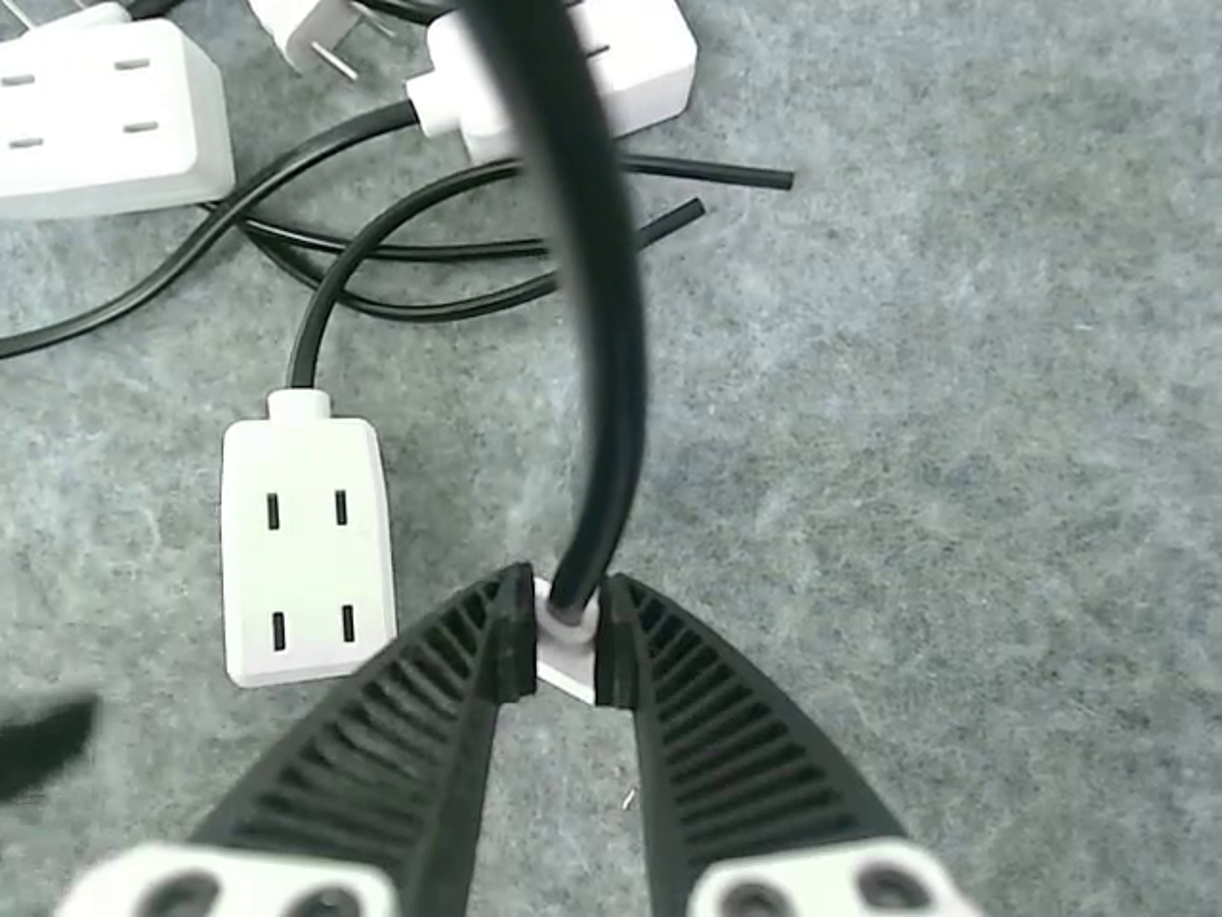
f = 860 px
Input: Suppose the white outlet block seen at (111, 109) leans over sideways onto the white plug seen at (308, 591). Which side of the white outlet block seen at (111, 109) should be propped, right or left, camera's view?
a. left
b. right
Output: b.
Input: If the arm must approach the white outlet block seen at (111, 109) from the side without crossing over the white plug in the image, should it come from the left or right?
a. left
b. right
Output: a.
